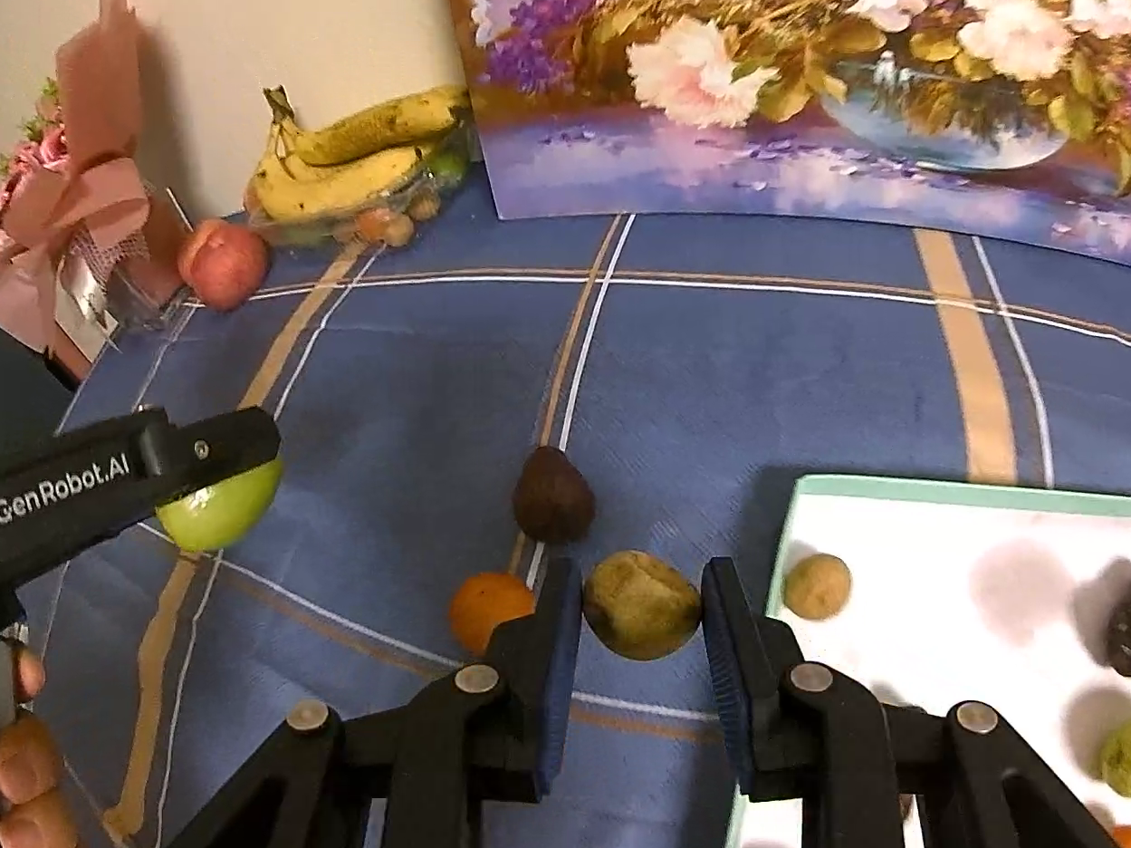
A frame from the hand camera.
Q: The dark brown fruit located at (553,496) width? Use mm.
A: 36 mm
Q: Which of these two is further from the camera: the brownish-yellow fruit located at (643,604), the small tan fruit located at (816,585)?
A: the small tan fruit
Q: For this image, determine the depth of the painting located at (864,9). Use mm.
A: 226 mm
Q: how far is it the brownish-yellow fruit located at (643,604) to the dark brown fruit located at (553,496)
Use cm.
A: 11.7 cm
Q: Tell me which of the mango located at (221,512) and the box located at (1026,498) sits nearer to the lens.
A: the mango
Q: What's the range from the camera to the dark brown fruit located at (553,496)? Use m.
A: 0.223 m
